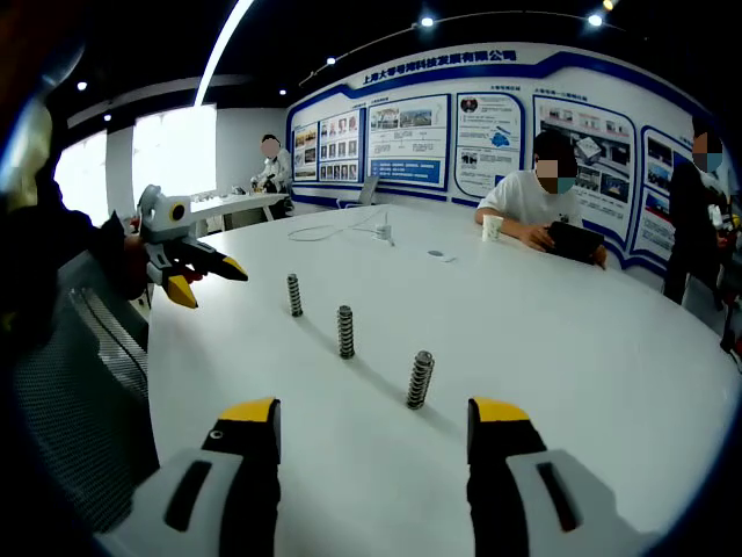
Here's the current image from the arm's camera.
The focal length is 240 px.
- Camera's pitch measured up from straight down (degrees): 65°
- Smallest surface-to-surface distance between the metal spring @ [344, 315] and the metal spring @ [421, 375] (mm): 78 mm
